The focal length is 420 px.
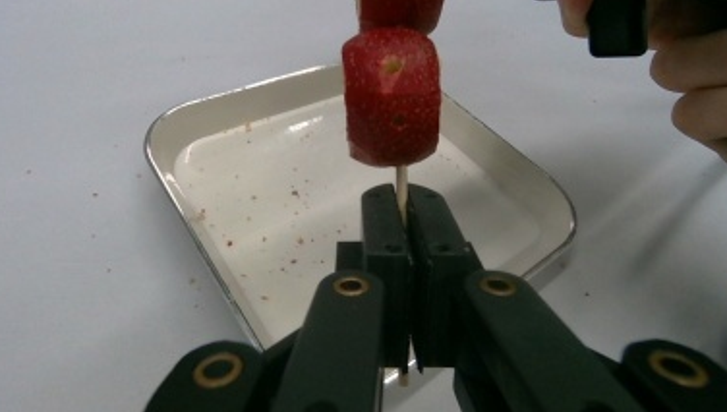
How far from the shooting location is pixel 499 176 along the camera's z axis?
21.3cm

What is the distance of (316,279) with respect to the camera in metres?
0.161

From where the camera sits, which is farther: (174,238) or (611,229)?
(611,229)

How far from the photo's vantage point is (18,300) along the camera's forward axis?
14.0 centimetres

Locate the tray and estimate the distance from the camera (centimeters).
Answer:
(176,128), 18.9 centimeters

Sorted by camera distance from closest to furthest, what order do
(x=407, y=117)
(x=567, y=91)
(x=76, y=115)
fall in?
(x=407, y=117) < (x=76, y=115) < (x=567, y=91)

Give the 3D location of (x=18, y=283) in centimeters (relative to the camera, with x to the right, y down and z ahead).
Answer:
(-12.1, 2.7, 14.4)

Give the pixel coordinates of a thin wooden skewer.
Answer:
(403, 176)

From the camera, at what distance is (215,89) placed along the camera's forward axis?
0.232 metres

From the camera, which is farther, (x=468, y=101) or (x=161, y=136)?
(x=468, y=101)

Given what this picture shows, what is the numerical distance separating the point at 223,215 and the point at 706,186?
26.6 cm

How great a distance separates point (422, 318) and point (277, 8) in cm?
29.2

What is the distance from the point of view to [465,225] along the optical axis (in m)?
0.191

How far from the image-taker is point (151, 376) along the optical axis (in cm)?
13.2

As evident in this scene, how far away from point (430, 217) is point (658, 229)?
0.606 feet

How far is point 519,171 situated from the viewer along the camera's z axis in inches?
8.09

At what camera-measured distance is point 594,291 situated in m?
0.182

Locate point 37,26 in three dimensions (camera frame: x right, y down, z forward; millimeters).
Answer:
(-198, -109, 246)

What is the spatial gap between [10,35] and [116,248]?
0.177 m
